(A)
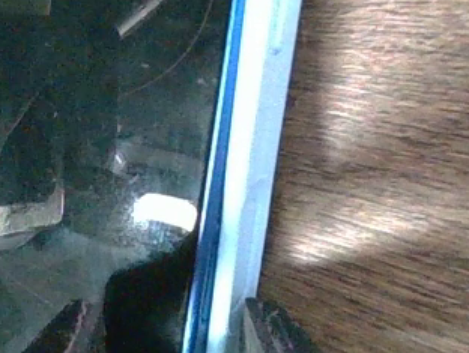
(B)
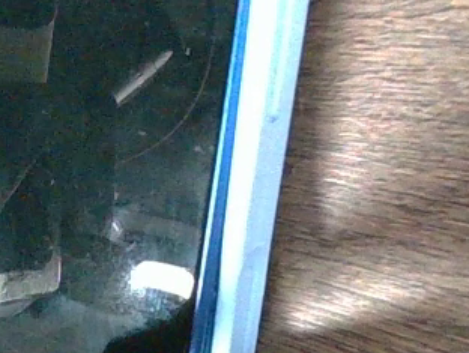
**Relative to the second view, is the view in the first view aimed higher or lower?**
lower

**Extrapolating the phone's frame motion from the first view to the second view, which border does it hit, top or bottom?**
bottom

